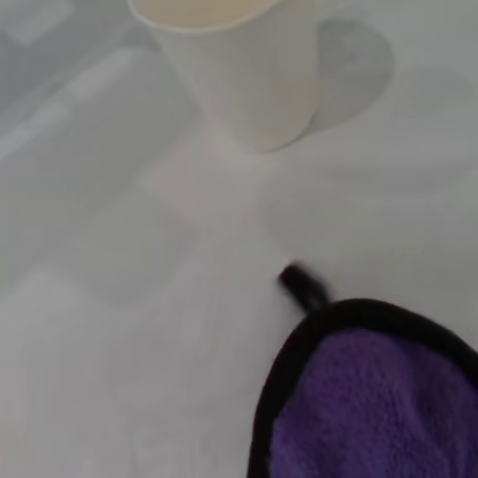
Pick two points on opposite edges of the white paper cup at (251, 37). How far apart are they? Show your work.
Real size ≈ 6.4 cm
Endpoints: (155, 37), (315, 37)
Apparent size = 315 - 155 = 160 px
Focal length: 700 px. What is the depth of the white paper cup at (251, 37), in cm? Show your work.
Distance = focal length * real size / apparent size = 700 * 6.4 / 160 = 28.0 cm
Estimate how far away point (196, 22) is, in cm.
30.4
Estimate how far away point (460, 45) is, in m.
0.329
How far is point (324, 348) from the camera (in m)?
0.236
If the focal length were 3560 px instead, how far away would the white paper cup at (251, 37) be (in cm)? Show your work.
Distance = focal length * real size / apparent size = 3560 * 6.4 / 160 = 142.4 cm
